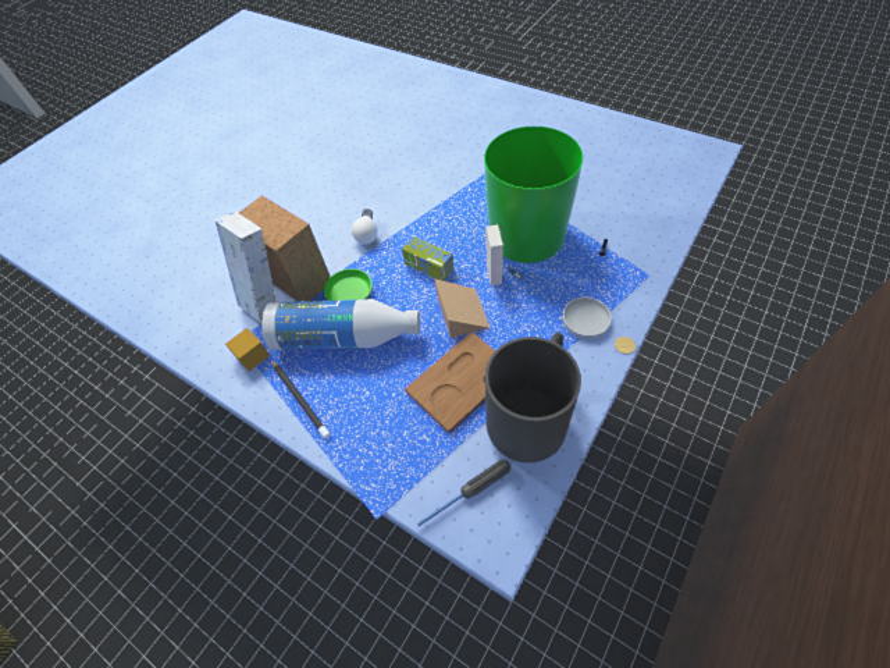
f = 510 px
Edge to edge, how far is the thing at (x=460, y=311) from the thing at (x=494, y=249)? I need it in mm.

21

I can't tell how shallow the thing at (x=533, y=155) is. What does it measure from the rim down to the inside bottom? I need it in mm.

132

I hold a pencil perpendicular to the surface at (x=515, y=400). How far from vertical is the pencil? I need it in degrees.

1

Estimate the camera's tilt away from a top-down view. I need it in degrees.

34

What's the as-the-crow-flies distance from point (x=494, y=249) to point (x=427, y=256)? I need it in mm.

100

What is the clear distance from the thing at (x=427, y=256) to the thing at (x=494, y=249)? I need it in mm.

45

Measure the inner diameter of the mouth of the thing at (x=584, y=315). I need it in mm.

56

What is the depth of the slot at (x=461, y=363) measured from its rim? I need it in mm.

4

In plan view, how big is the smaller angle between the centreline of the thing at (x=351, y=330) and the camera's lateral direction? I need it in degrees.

1

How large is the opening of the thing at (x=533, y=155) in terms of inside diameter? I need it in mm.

117

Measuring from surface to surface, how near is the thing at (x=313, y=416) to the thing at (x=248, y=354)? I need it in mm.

10

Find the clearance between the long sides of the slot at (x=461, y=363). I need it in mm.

19

